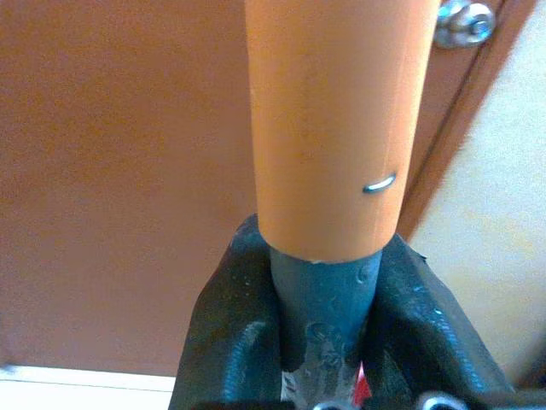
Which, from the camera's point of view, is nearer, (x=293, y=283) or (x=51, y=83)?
(x=293, y=283)

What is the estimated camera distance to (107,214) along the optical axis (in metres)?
0.583

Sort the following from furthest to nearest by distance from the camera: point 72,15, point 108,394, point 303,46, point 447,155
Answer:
point 108,394, point 447,155, point 72,15, point 303,46

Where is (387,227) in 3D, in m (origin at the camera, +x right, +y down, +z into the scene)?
(0.019, 0.004, 0.058)

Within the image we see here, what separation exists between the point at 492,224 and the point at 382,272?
26.32 inches

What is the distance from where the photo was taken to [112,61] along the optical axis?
44.2 cm

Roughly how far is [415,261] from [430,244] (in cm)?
63.6

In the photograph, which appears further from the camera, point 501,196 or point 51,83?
point 501,196

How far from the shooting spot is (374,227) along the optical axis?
56mm

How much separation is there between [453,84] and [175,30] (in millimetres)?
373

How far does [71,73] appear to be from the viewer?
449 mm

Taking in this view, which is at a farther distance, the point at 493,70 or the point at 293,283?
the point at 493,70

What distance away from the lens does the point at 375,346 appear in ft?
0.222

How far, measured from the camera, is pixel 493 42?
440 millimetres

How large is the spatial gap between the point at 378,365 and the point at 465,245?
676 mm

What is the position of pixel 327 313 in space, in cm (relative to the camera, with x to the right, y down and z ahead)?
(0.9, 1.9, 6.2)

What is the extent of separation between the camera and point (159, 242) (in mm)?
618

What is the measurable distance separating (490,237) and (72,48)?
73.4 centimetres

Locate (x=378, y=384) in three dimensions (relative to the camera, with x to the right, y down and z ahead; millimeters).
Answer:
(20, 35, 67)

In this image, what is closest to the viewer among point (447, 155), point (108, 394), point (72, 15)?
point (72, 15)

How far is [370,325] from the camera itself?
69 millimetres

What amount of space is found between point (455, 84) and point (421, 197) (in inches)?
7.38

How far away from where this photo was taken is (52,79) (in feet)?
1.483
